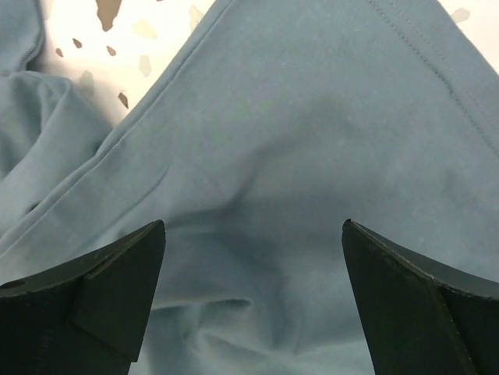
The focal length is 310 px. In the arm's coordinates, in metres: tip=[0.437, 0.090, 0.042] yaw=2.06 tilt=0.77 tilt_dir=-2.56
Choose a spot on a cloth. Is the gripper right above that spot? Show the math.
Cloth: pixel (300, 117)
Spot straight below the gripper: (257, 218)
Error right in the picture ≈ 0.023 m
Error up in the picture ≈ 0.056 m
Picture right, in the arm's axes = (cos(yaw), sin(yaw)) = (cos(2.06), sin(2.06)) = (-0.470, 0.883)
Picture up, in the arm's axes = (-sin(yaw), cos(yaw)) = (-0.883, -0.470)
Move = error right × picture right + error up × picture up = 0.023 × (-0.470, 0.883) + 0.056 × (-0.883, -0.470) = (-0.060, -0.006) m
New position = tip + move = (0.437, 0.090) + (-0.060, -0.006) = (0.377, 0.084) m
Distance to move = √((-0.060)² + (-0.006)²) = 0.060 m
Lined up (within 0.02 m)? 0.060 ≥ 0.02, so no
